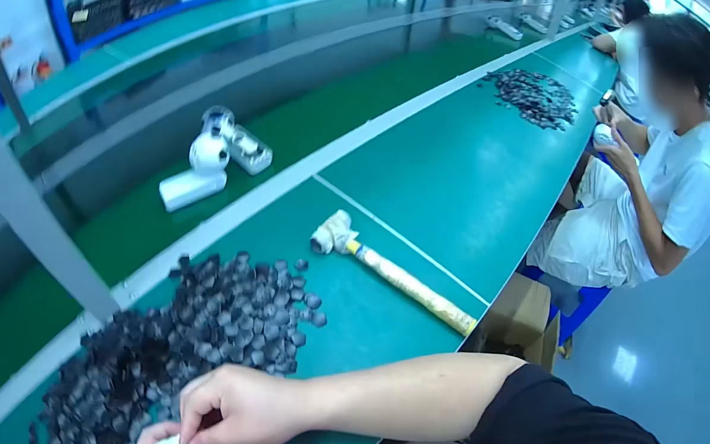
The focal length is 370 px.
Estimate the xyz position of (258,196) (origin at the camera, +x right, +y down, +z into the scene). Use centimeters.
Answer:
(-15.4, -4.2, 57.4)

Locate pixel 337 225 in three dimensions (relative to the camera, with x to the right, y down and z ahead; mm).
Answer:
(-25, 5, 503)

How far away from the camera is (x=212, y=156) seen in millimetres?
514

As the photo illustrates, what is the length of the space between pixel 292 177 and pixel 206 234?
17.4cm

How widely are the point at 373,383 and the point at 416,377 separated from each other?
45mm

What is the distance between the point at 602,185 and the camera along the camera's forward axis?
1111 mm

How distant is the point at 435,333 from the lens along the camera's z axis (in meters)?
0.439

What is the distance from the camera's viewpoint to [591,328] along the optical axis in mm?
1218

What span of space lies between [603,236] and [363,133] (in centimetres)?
79.9

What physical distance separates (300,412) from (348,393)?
0.046m

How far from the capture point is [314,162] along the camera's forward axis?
628mm

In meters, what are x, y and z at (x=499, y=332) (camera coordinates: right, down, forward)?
(0.488, 0.354, 1.109)

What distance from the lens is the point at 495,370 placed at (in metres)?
0.345

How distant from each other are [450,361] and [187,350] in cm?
30.2

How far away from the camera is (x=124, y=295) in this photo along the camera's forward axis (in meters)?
0.424

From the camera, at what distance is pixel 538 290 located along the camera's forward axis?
1087 mm

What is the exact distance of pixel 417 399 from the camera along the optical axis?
0.310 meters
